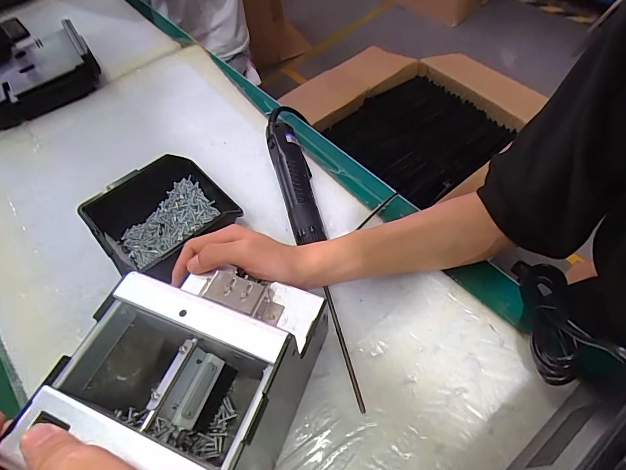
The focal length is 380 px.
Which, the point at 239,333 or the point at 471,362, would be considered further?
the point at 471,362

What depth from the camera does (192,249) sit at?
34.1 centimetres

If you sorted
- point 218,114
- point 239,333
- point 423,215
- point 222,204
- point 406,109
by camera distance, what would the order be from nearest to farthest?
point 239,333
point 423,215
point 222,204
point 218,114
point 406,109

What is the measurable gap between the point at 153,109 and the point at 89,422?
0.461m

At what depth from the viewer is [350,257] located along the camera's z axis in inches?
13.89

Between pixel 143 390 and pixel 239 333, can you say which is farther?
pixel 143 390

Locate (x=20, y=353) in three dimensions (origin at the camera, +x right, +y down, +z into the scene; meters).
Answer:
(-0.296, 0.120, 0.381)

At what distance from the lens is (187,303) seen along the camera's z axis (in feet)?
0.808

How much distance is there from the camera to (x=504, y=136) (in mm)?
962

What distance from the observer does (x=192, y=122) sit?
545mm

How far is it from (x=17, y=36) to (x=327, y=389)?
0.873 m

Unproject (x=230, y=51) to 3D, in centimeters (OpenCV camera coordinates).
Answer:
(-21.8, -48.7, 100.0)

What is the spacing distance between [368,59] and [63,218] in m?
1.050

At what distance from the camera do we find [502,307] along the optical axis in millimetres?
387

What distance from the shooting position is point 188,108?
1.829ft

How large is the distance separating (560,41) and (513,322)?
1854 mm

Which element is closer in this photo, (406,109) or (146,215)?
(146,215)

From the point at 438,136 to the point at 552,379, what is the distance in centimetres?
81.5

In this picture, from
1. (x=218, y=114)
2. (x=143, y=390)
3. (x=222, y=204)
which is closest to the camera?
(x=143, y=390)

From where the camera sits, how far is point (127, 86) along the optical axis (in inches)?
23.78

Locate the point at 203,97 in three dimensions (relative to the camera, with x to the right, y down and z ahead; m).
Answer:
(-0.166, -0.208, 0.571)

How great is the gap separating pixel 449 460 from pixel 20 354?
1.369 feet

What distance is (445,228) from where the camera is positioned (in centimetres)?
36.7
